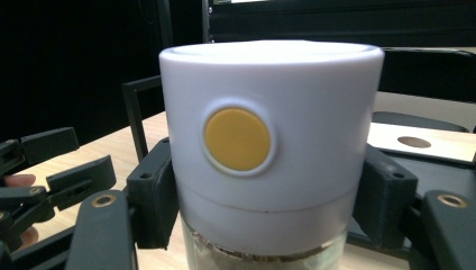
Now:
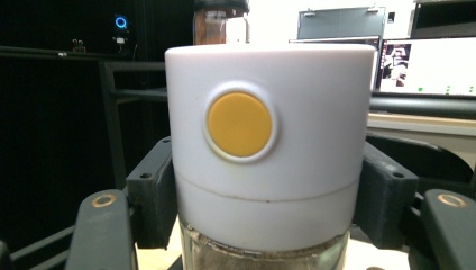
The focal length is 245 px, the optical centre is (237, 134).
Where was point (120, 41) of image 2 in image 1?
out of view
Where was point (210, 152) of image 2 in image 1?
moved
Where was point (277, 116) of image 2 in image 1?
moved
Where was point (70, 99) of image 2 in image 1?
[78, 38]
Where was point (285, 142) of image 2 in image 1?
moved
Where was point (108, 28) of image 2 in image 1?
out of view
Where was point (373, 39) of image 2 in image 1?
out of view
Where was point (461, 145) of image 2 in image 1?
out of view
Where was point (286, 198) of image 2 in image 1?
moved
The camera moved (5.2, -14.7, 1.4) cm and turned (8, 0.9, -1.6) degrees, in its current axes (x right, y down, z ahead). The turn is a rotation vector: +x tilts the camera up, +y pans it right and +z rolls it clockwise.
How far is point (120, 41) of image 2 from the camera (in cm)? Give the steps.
In image 1: out of view, so can't triangulate
Depth by eye ≈ 143.5 cm
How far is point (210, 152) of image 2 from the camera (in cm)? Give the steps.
In image 1: it moved, so can't triangulate
Depth by eye ≈ 6.4 cm
